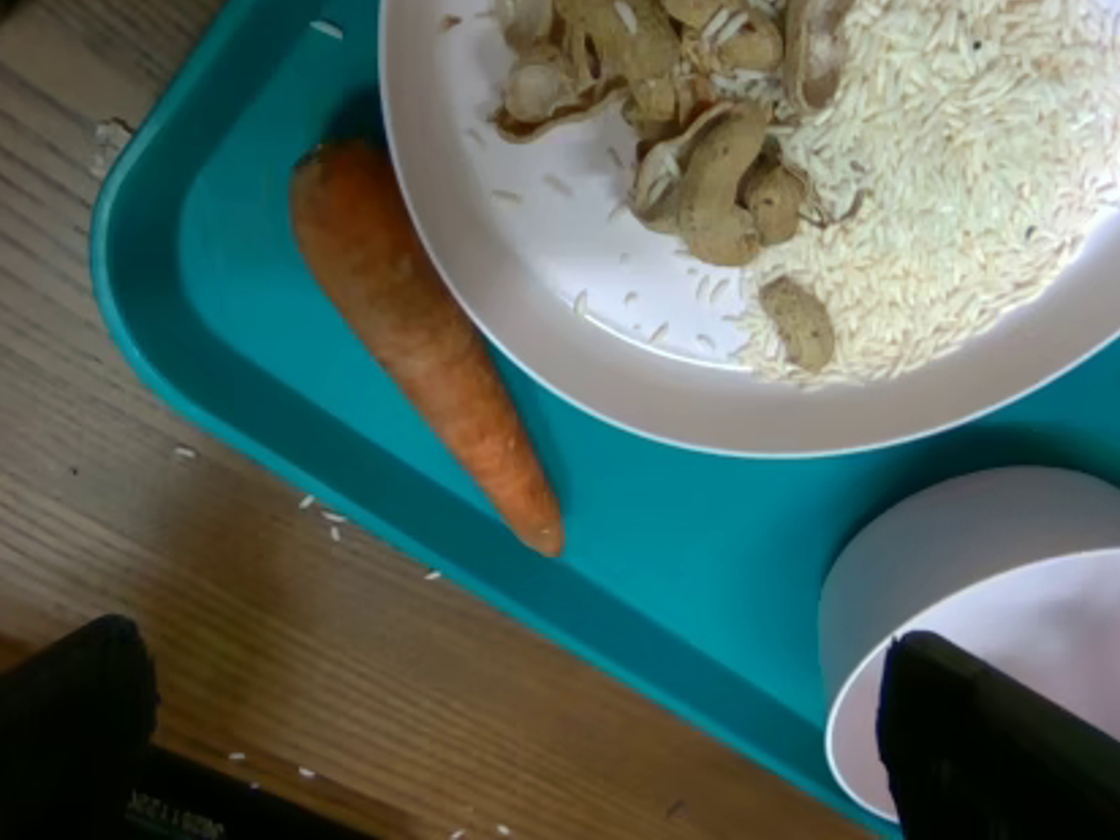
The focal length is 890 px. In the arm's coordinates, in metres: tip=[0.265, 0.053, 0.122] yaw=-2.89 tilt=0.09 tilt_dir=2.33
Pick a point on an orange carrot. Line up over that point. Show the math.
Orange carrot: pixel (387, 292)
Spot straight below the gripper: (497, 232)
Gap right in the image ≈ -0.023 m
Gap up in the image ≈ -0.004 m
Image right, in the arm's axes = (cos(yaw), sin(yaw)) = (cos(-2.89), sin(-2.89)) = (-0.969, -0.249)
Image up, in the arm's axes = (-sin(yaw), cos(yaw)) = (0.249, -0.969)
Move = gap right × image right + gap up × image up = -0.023 × (-0.969, -0.249) + (-0.004) × (0.249, -0.969) = (0.021, 0.010) m
New position = tip + move = (0.265, 0.053) + (0.021, 0.010) = (0.286, 0.063) m
Length of the move = √(0.021² + 0.010²) = 0.023 m
Lined up already (within 0.02 m)? 0.023 ≥ 0.02, so no
